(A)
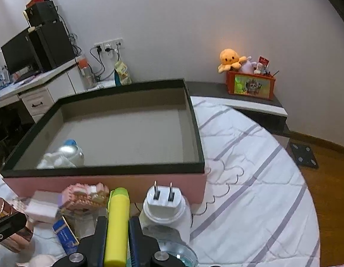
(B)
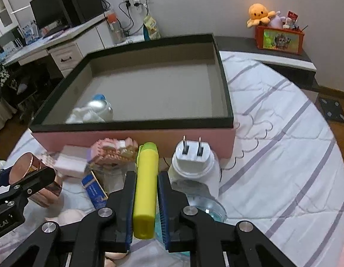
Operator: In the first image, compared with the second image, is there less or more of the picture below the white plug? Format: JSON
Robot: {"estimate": "less"}
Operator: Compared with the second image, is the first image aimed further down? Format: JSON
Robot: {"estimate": "no"}
